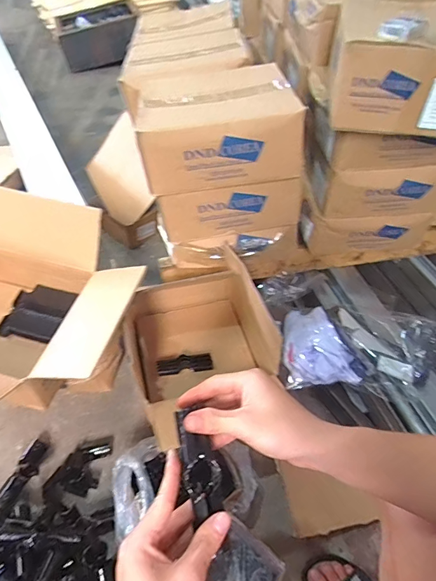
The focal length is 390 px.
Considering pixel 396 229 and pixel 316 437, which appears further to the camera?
pixel 396 229

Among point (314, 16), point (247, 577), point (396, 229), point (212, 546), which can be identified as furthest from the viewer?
point (396, 229)

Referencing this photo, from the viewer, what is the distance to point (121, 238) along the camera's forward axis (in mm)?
1254

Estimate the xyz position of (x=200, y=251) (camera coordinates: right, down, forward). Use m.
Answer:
(-0.043, -0.095, 0.946)

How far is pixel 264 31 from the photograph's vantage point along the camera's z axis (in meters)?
1.258

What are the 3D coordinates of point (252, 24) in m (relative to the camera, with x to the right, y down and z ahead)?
(0.116, -0.887, 1.298)

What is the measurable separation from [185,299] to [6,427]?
20.19 inches

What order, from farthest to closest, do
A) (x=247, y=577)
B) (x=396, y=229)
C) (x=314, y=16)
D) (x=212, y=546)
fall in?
(x=396, y=229), (x=314, y=16), (x=247, y=577), (x=212, y=546)

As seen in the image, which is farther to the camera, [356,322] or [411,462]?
[356,322]

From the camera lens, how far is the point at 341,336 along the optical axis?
35.10 inches

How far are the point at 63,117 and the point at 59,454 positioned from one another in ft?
5.354

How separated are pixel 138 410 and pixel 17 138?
1.022 metres

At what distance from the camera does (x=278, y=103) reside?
73.1 cm

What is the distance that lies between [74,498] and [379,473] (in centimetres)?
64.7

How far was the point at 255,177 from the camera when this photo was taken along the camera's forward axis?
78.0 centimetres

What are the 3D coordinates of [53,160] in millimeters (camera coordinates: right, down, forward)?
(-525, -414, 1239)

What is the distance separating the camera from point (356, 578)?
0.671 metres

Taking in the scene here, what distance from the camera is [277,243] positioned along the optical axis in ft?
3.275

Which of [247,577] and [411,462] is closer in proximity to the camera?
[411,462]

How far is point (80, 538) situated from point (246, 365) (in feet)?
1.588

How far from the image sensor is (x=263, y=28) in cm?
126.1

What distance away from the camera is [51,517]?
0.731m

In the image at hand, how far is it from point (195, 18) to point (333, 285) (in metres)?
0.908
